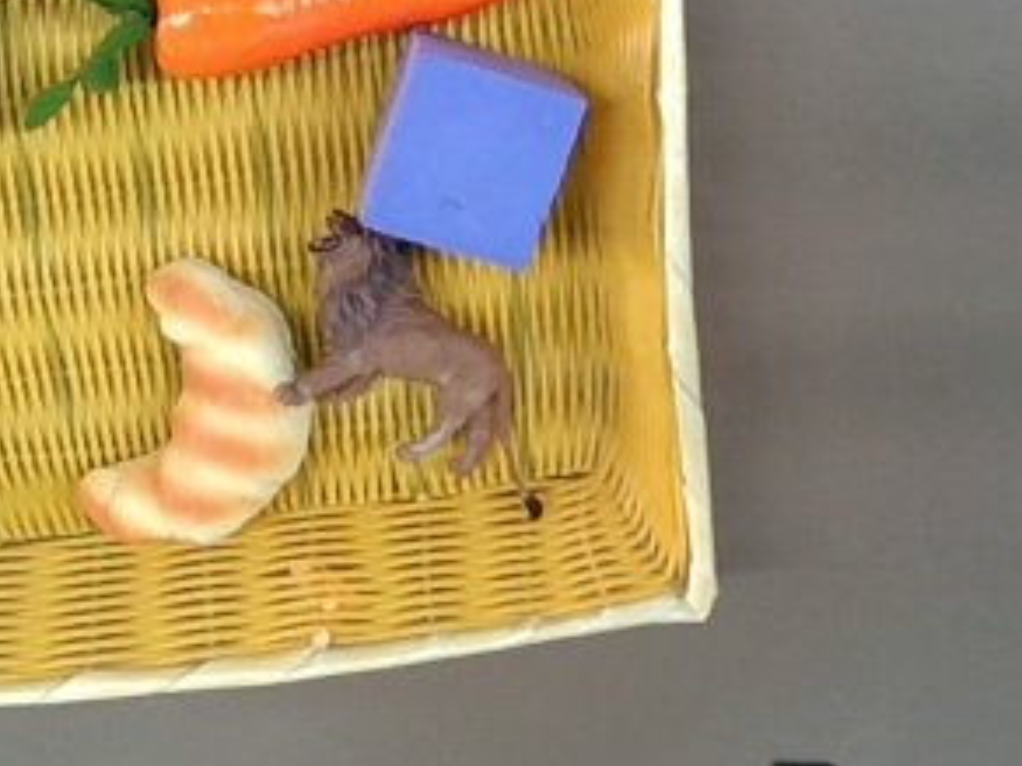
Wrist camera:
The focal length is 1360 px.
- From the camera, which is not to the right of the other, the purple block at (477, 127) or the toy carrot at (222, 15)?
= the toy carrot
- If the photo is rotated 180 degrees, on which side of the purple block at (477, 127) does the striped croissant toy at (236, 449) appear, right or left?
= right
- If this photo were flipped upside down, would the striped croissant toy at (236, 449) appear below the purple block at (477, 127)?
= no
